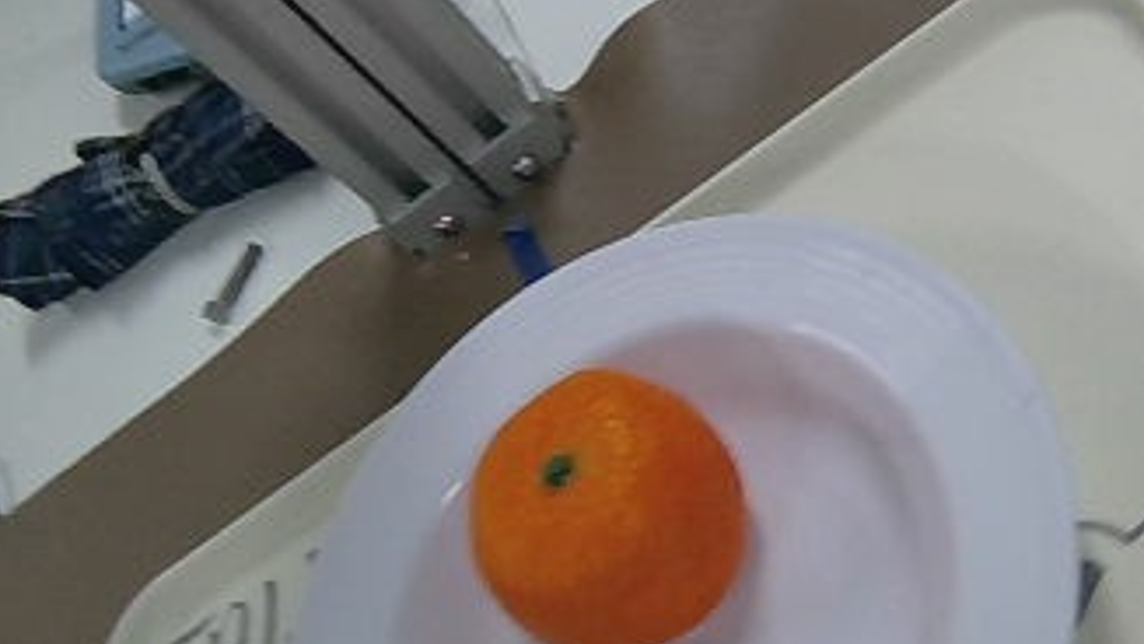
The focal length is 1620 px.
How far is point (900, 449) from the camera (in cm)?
42.3
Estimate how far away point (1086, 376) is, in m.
0.41
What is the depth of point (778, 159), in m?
0.49
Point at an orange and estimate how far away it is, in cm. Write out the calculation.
Pixel: (606, 495)
Edges: (511, 419), (707, 614)
Size in the image = sqrt((707 - 511)**2 + (614 - 419)**2) = 276 px
Physical size ~ 7.0 cm
Distance = focal length * physical size / size in the image = 1620 * 7.0 / 276 = 41.1 cm
